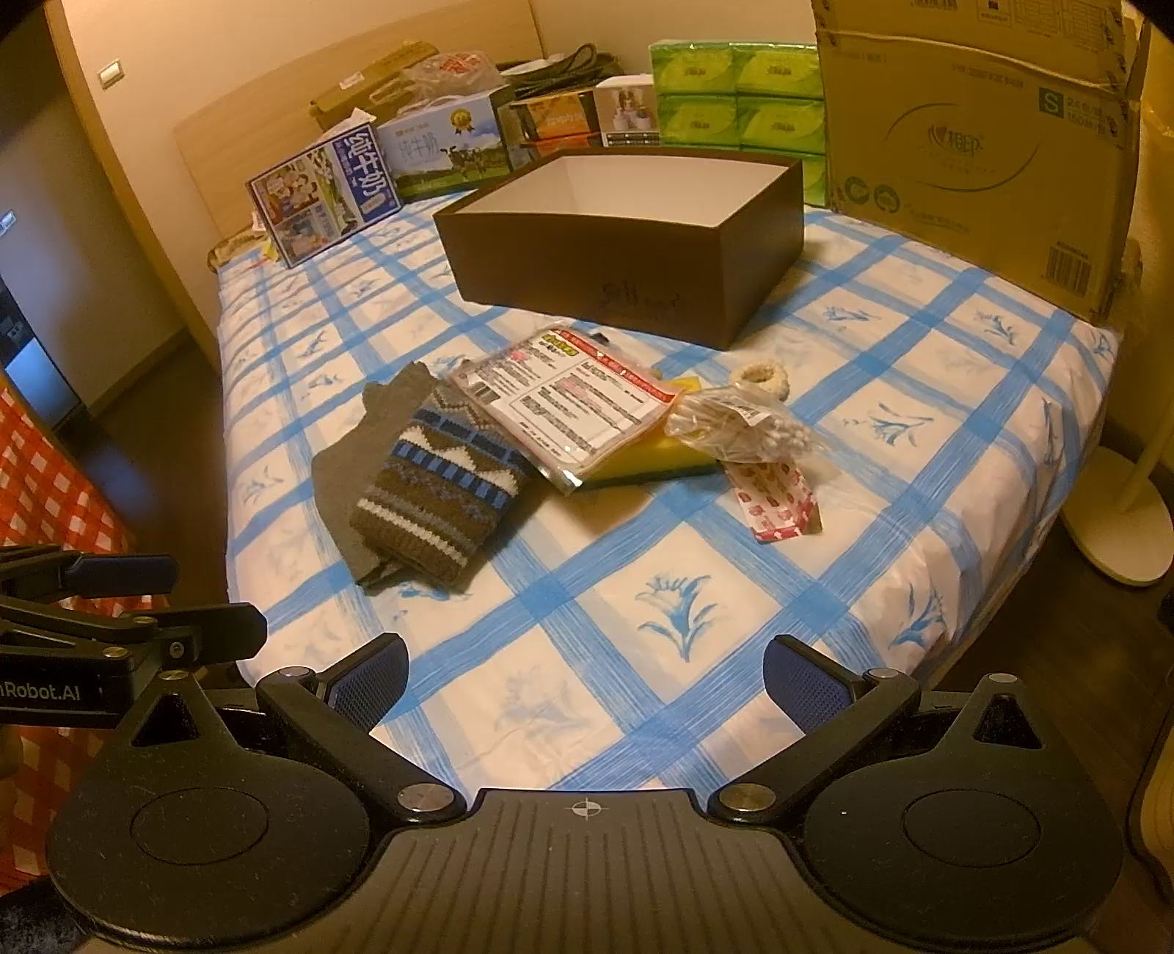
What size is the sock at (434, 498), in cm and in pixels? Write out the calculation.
Physical size ~ 11.3 cm
Endpoints: (394, 558), (490, 418)
Size in the image = sqrt((490 - 394)**2 + (558 - 418)**2) = 170 px
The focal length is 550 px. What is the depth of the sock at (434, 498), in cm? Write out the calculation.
Distance = focal length * physical size / size in the image = 550 * 11.3 / 170 = 36.6 cm
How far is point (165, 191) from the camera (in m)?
1.150
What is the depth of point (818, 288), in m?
0.499
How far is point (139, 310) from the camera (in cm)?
200.1
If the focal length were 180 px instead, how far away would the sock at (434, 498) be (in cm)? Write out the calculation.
Distance = focal length * physical size / size in the image = 180 * 11.3 / 170 = 12.0 cm
